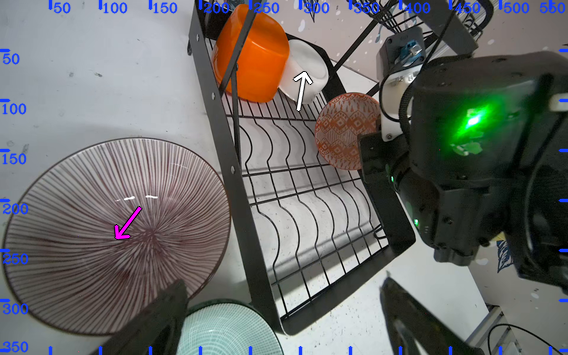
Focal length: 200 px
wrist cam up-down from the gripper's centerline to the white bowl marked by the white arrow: 7.7 centimeters up
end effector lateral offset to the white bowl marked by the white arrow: 4.1 centimeters to the right
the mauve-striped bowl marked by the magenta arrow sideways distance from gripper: 12.6 centimeters to the left
